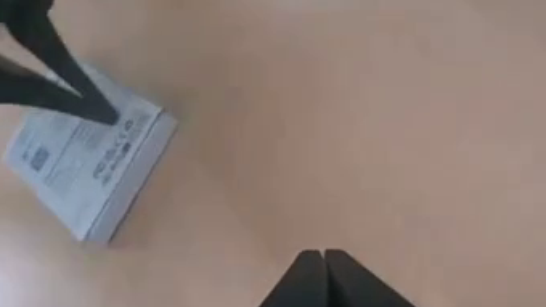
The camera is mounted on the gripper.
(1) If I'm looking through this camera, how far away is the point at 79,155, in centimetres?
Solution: about 32.2 centimetres
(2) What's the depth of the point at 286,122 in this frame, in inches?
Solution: about 10.4 inches
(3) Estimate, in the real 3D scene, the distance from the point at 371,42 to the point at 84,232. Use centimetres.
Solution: about 18.9 centimetres
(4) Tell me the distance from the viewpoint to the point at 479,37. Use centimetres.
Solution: about 22.7 centimetres
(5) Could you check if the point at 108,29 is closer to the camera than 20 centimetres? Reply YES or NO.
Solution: NO
